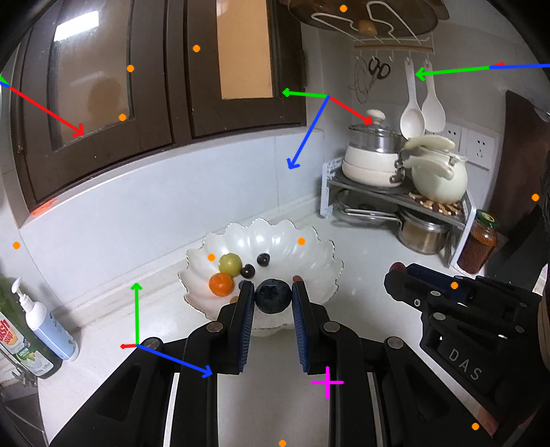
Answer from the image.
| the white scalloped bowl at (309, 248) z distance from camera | 43.1cm. |
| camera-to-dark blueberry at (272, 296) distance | 11.6cm. |
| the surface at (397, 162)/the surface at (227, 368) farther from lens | The surface at (397, 162). |
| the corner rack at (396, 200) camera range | 42.4cm. |
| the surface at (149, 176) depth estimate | 32.3cm. |
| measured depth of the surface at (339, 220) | 60.7cm. |
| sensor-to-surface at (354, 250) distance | 48.2cm. |
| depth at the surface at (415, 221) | 41.6cm. |
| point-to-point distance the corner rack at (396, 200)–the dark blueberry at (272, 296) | 43.5cm. |
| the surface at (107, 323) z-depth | 30.9cm. |
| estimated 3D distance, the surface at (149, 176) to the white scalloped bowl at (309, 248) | 34.3cm. |
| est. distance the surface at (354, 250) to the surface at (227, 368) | 46.9cm. |
